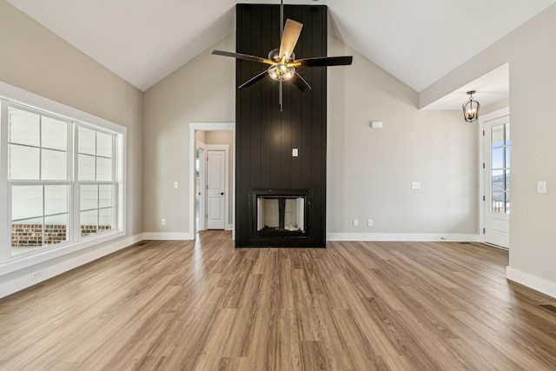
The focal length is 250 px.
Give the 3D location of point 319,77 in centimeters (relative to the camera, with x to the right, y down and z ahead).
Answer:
(74, -193, 452)

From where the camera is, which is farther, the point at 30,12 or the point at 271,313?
the point at 30,12

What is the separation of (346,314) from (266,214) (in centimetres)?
269

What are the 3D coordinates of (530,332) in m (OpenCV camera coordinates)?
(1.92, 1.11, 1.92)

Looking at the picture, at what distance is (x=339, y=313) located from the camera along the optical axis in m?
2.18

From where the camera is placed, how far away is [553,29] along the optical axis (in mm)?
2541

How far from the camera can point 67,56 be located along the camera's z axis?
3221mm

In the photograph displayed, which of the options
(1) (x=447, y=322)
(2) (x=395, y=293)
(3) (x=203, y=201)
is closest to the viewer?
(1) (x=447, y=322)

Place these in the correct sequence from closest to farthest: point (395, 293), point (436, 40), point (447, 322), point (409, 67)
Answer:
point (447, 322) < point (395, 293) < point (436, 40) < point (409, 67)

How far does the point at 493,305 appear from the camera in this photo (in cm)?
236

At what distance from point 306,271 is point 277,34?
403 cm

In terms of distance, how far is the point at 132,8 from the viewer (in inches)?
129

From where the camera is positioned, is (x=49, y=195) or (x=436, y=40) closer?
(x=49, y=195)

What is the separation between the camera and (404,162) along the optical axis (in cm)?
511

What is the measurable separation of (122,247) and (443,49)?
6139 millimetres

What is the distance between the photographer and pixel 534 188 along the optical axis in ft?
9.06

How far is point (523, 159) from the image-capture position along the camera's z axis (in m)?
2.89

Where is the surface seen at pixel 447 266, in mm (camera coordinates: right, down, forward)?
(2356, 1121, 3500)

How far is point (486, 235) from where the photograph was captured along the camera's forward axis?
192 inches

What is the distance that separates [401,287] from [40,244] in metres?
4.18

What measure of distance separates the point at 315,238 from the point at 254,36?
3785 millimetres

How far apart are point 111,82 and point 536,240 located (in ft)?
20.1

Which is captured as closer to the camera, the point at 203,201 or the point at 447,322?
the point at 447,322
